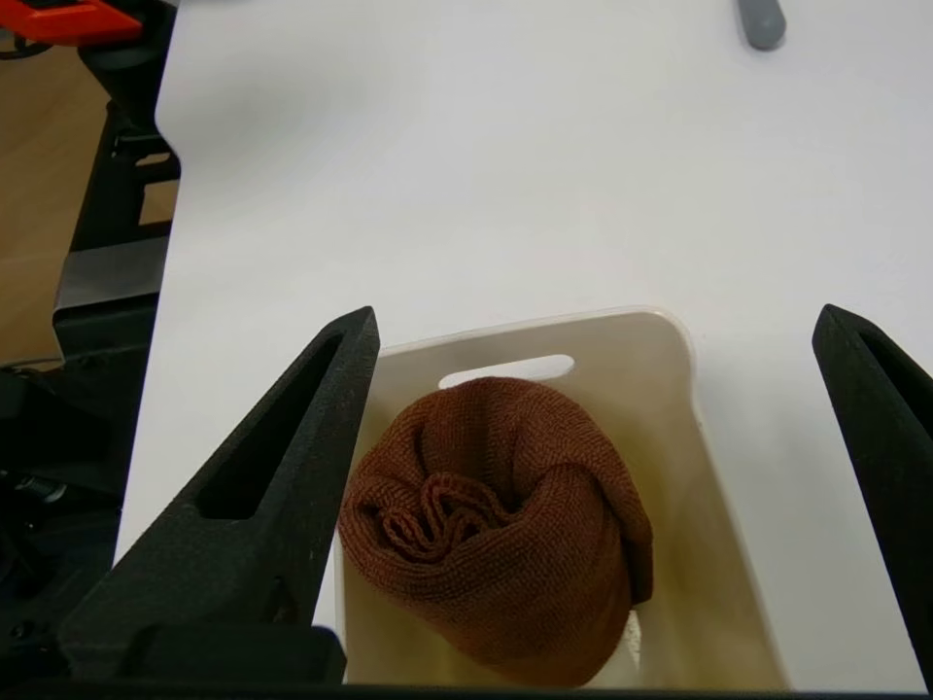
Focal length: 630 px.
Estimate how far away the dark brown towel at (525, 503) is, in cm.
15.4
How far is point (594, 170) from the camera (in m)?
0.37
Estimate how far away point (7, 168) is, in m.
1.48
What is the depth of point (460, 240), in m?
0.35
